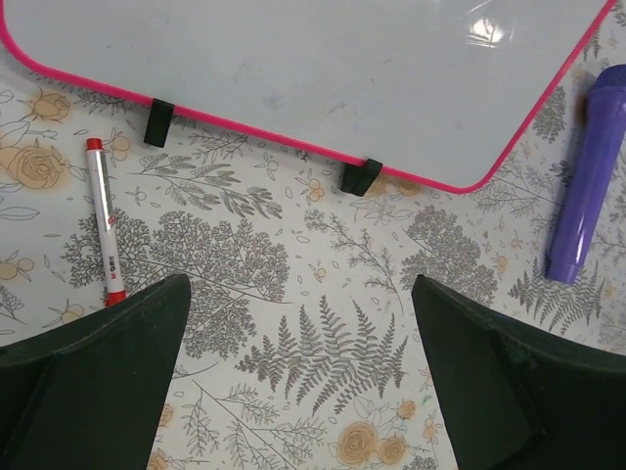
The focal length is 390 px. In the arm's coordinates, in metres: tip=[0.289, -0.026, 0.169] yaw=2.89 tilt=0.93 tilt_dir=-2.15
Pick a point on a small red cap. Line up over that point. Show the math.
Small red cap: at (94, 144)
Going straight down, the gripper lands at: (223, 259)
Offset right in the picture ≈ -0.084 m
Offset up in the picture ≈ 0.075 m
Picture right, in the arm's axes = (cos(yaw), sin(yaw)) = (cos(2.89), sin(2.89)) = (-0.969, 0.249)
Picture up, in the arm's axes = (-sin(yaw), cos(yaw)) = (-0.249, -0.969)
Move = offset right · picture right + offset up · picture up = -0.084 · (-0.969, 0.249) + 0.075 · (-0.249, -0.969) = (0.063, -0.094) m
Goal = tip + move = (0.289, -0.026) + (0.063, -0.094) = (0.352, -0.120) m
Length of the move = √(0.063² + (-0.094)²) = 0.113 m
Already lined up (within 0.02 m)? 0.113 ≥ 0.02, so no
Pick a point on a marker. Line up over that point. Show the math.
Marker: at (105, 215)
Going straight down, the gripper lands at: (223, 259)
Offset right in the picture ≈ -0.078 m
Offset up in the picture ≈ 0.031 m
Picture right, in the arm's axes = (cos(yaw), sin(yaw)) = (cos(2.89), sin(2.89)) = (-0.969, 0.249)
Picture up, in the arm's axes = (-sin(yaw), cos(yaw)) = (-0.249, -0.969)
Move = offset right · picture right + offset up · picture up = -0.078 · (-0.969, 0.249) + 0.031 · (-0.249, -0.969) = (0.068, -0.049) m
Goal = tip + move = (0.289, -0.026) + (0.068, -0.049) = (0.357, -0.075) m
Length of the move = √(0.068² + (-0.049)²) = 0.084 m
Already lined up (within 0.02 m)? 0.084 ≥ 0.02, so no
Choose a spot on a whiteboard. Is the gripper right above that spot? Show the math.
Whiteboard: at (424, 87)
Going straight down, the gripper lands at: (223, 259)
Offset right in the picture ≈ 0.122 m
Offset up in the picture ≈ 0.121 m
Picture right, in the arm's axes = (cos(yaw), sin(yaw)) = (cos(2.89), sin(2.89)) = (-0.969, 0.249)
Picture up, in the arm's axes = (-sin(yaw), cos(yaw)) = (-0.249, -0.969)
Move = offset right · picture right + offset up · picture up = 0.122 · (-0.969, 0.249) + 0.121 · (-0.249, -0.969) = (-0.148, -0.087) m
Goal = tip + move = (0.289, -0.026) + (-0.148, -0.087) = (0.141, -0.113) m
Length of the move = √((-0.148)² + (-0.087)²) = 0.172 m
Lined up (within 0.02 m)? 0.172 ≥ 0.02, so no
